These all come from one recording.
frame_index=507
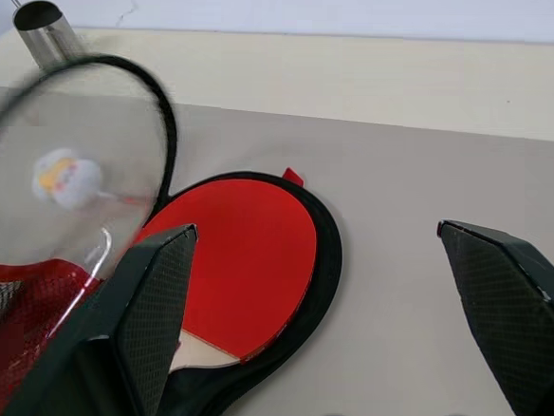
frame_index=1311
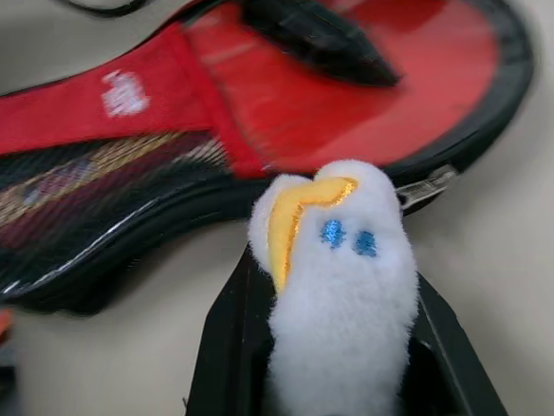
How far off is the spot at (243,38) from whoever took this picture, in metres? 0.175 m
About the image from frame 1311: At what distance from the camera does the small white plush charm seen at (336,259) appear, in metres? 0.062 m
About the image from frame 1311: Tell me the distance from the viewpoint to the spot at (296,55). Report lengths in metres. 0.159 m
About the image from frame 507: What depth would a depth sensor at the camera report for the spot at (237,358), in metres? 0.249 m
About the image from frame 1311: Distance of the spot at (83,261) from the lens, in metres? 0.133 m
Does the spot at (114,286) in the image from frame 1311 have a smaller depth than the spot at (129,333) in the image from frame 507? No
